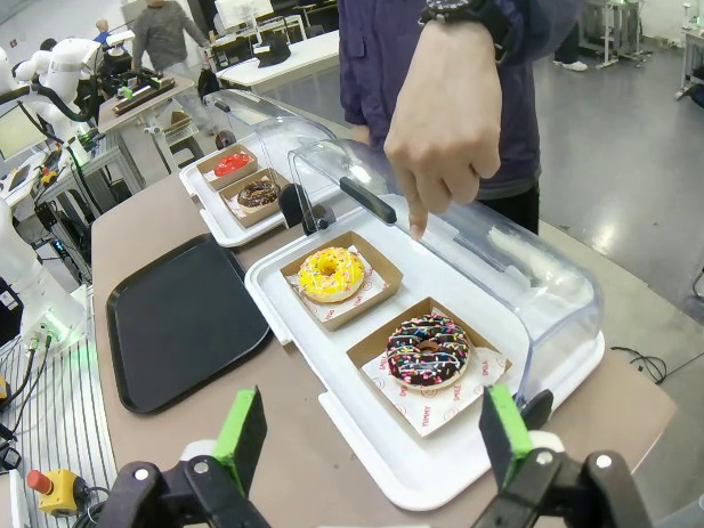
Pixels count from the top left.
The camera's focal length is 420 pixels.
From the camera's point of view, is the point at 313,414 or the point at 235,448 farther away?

The point at 313,414.

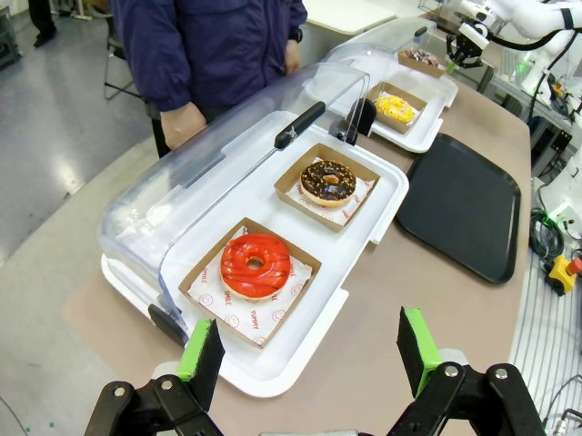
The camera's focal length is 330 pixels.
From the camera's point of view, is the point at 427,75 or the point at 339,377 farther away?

The point at 427,75.

